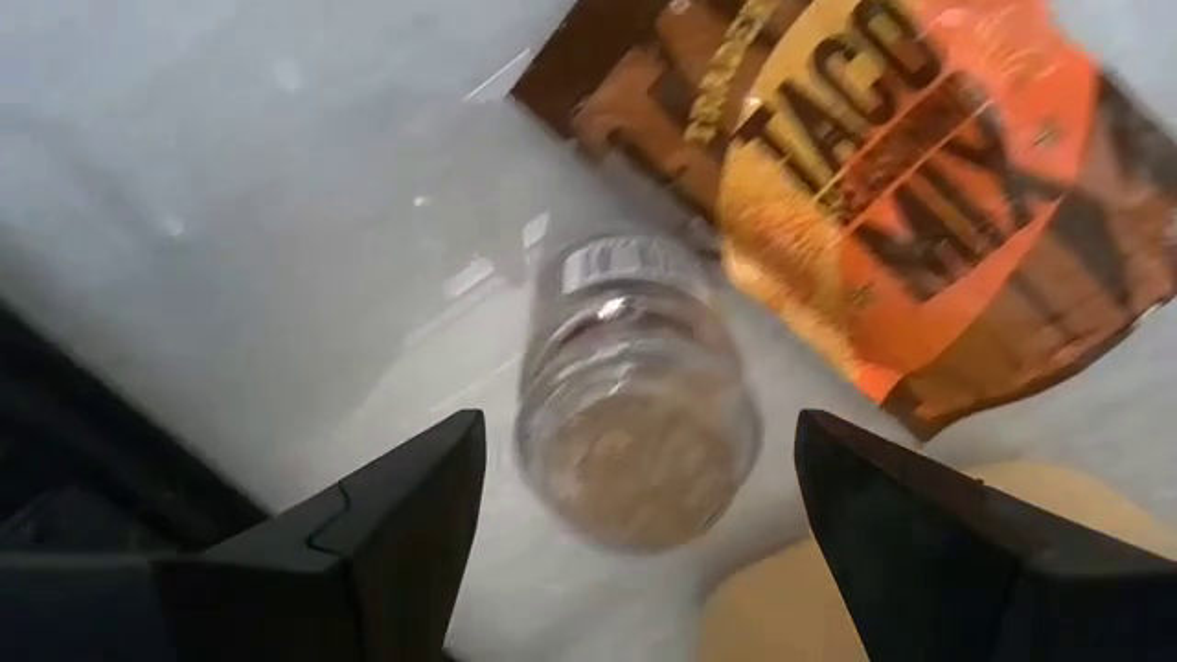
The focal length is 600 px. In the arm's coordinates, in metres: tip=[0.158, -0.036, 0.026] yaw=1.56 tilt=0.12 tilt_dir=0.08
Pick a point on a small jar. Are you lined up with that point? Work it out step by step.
Small jar: pixel (633, 442)
Going straight down, the gripper lands at: (647, 440)
Offset right in the picture ≈ -0.004 m
Offset up in the picture ≈ 0.013 m
Picture right, in the arm's axes = (cos(yaw), sin(yaw)) = (cos(1.56), sin(1.56)) = (0.011, 1.000)
Picture up, in the arm's axes = (-sin(yaw), cos(yaw)) = (-1.000, 0.011)
Move = offset right × picture right + offset up × picture up = -0.004 × (0.011, 1.000) + 0.013 × (-1.000, 0.011) = (-0.013, -0.004) m
Target = tip + move = (0.158, -0.036) + (-0.013, -0.004) = (0.145, -0.040) m
Distance to move = √((-0.013)² + (-0.004)²) = 0.014 m
Lined up (within 0.02 m)? 0.014 < 0.02, so yes
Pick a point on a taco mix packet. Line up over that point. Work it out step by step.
Taco mix packet: pixel (920, 203)
Going straight down, the gripper lands at: (647, 440)
Offset right in the picture ≈ 0.055 m
Offset up in the picture ≈ 0.038 m
Picture right, in the arm's axes = (cos(yaw), sin(yaw)) = (cos(1.56), sin(1.56)) = (0.011, 1.000)
Picture up, in the arm's axes = (-sin(yaw), cos(yaw)) = (-1.000, 0.011)
Move = offset right × picture right + offset up × picture up = 0.055 × (0.011, 1.000) + 0.038 × (-1.000, 0.011) = (-0.037, 0.055) m
Target = tip + move = (0.158, -0.036) + (-0.037, 0.055) = (0.121, 0.019) m
Distance to move = √((-0.037)² + 0.055²) = 0.066 m
Lined up before moving (within 0.02 m)? 0.066 ≥ 0.02, so no
